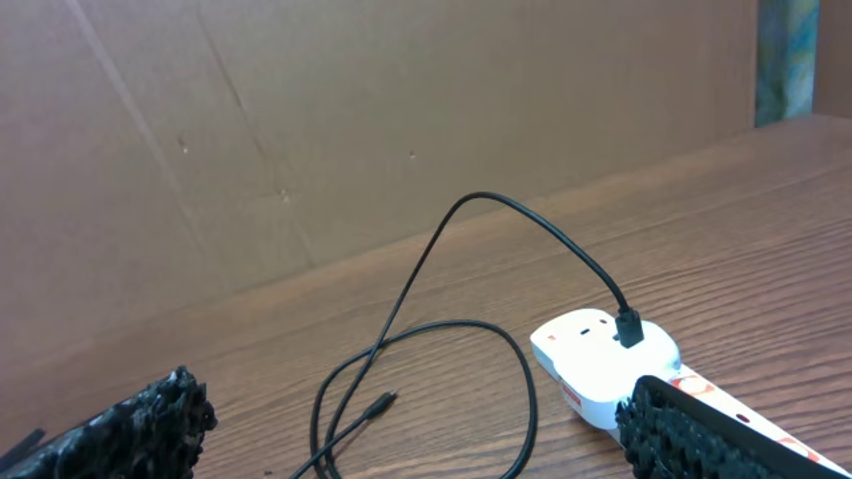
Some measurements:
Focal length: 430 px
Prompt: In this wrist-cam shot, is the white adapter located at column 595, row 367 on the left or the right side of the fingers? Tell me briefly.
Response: Right, I think.

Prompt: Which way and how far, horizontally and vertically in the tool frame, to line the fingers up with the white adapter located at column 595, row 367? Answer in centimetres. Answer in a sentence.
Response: It's 10.5 cm right and 10.9 cm down in the gripper's frame.

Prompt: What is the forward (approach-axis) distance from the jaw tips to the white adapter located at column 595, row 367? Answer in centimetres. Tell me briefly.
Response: About 13.4 cm.

